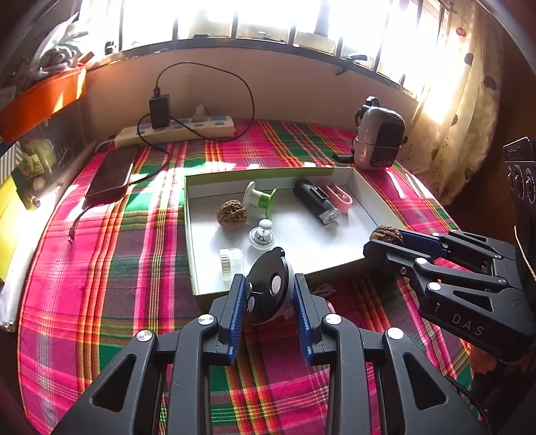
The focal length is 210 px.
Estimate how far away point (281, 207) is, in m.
0.253
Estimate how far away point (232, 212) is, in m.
0.201
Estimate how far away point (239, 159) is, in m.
0.325
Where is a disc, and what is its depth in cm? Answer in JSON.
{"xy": [268, 289], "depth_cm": 11.3}
